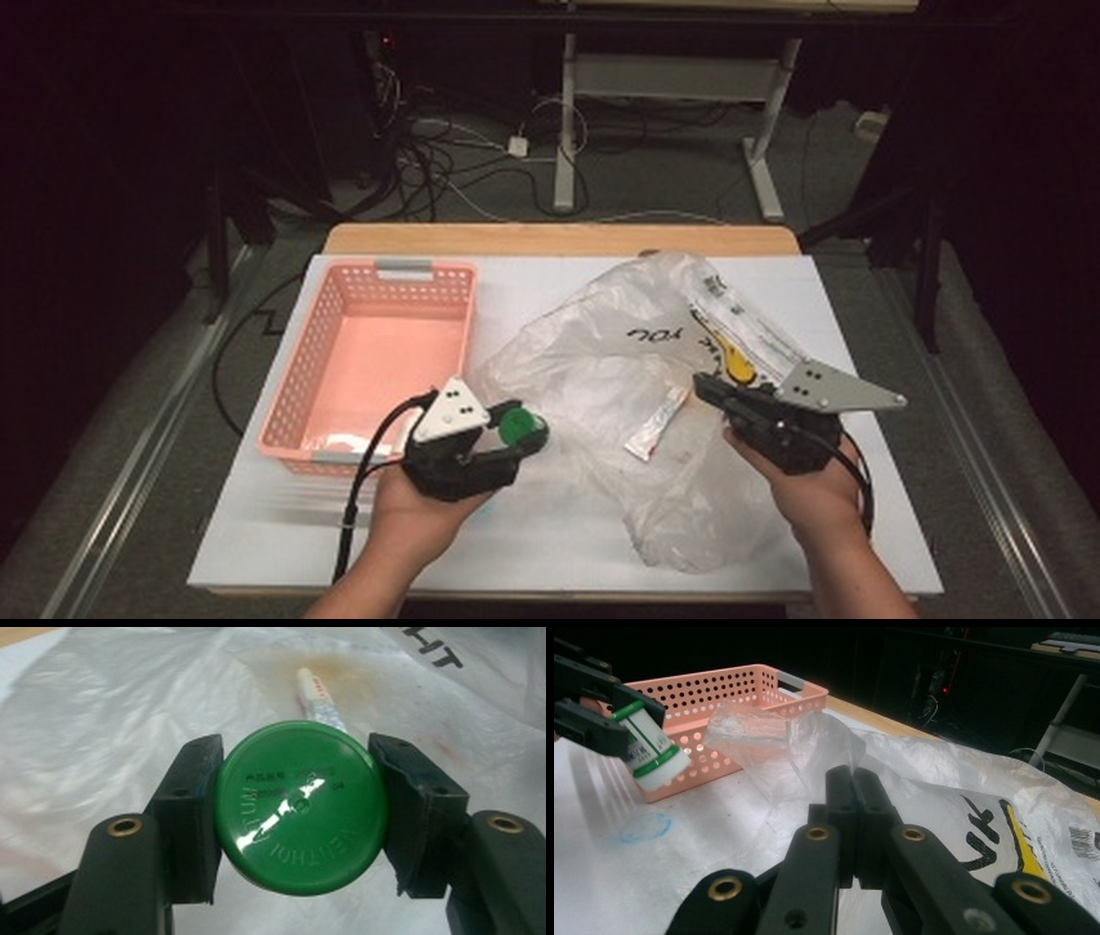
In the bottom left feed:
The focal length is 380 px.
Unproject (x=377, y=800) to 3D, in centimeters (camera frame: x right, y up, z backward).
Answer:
(2.6, -0.5, -9.5)

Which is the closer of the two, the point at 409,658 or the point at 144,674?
the point at 144,674

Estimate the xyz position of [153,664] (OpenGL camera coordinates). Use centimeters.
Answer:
(-10.6, 10.4, -33.5)

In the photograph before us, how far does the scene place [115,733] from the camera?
0.28 m

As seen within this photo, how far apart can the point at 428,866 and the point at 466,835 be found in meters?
0.01

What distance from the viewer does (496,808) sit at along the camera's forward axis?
0.890 feet

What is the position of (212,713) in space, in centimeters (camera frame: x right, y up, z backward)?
(-4.9, 5.4, -30.7)

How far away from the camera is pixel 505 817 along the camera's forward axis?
76 millimetres

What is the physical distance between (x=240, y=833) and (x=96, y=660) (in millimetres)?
300

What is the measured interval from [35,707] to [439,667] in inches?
12.59

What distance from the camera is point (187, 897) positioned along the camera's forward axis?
84 mm

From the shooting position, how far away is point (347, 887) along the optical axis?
0.22m

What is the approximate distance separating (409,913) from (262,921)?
8.5 cm

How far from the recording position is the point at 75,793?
245 mm

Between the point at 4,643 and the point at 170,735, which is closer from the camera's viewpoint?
the point at 170,735

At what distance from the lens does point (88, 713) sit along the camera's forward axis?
29.3cm

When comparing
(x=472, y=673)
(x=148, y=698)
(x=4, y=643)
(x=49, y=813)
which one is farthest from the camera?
(x=4, y=643)

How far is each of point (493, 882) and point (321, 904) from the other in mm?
158

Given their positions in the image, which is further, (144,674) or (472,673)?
(144,674)

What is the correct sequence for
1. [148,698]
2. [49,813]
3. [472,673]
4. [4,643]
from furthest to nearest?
[4,643] > [148,698] > [472,673] > [49,813]

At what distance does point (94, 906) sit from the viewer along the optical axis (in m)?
0.06

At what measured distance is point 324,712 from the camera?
30.4cm

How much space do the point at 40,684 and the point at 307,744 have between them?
12.14 inches
